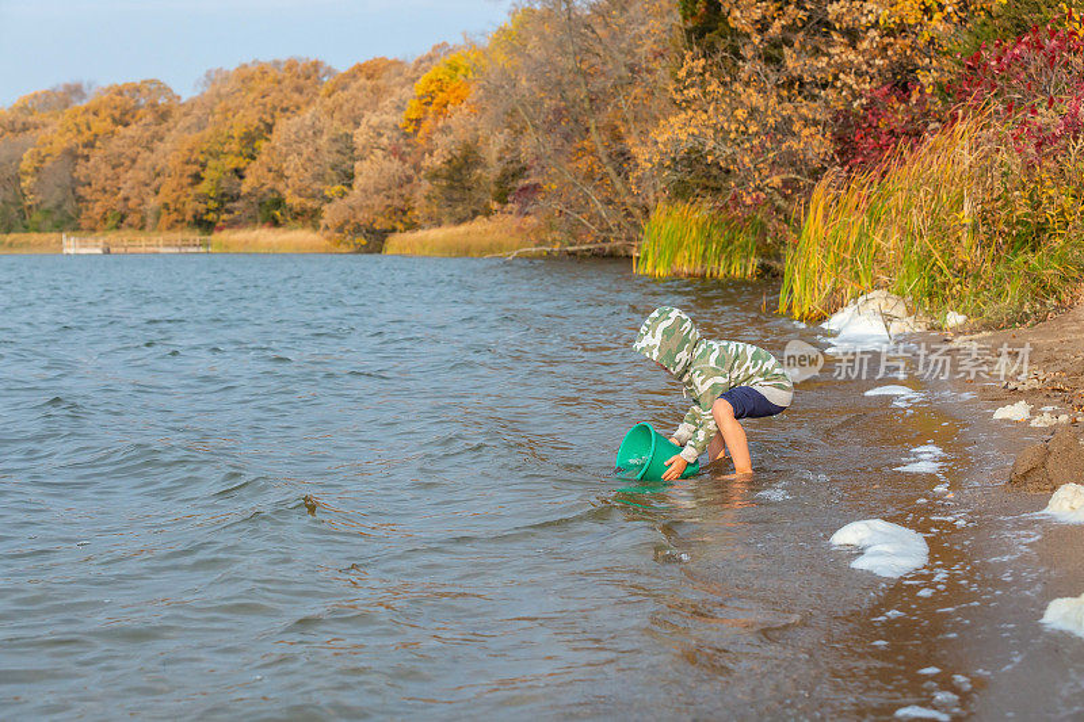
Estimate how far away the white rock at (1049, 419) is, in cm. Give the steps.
Opposite edges: (1029, 421), (1069, 418)
Physical size: about 24.6 cm
Size in the image = sqrt((1069 - 1029)^2 + (421 - 418)^2) = 40 px
Focal length: about 970 px
Depth = focal length * physical size / size in the image = 970 * 24.6 / 40 = 596.5 cm
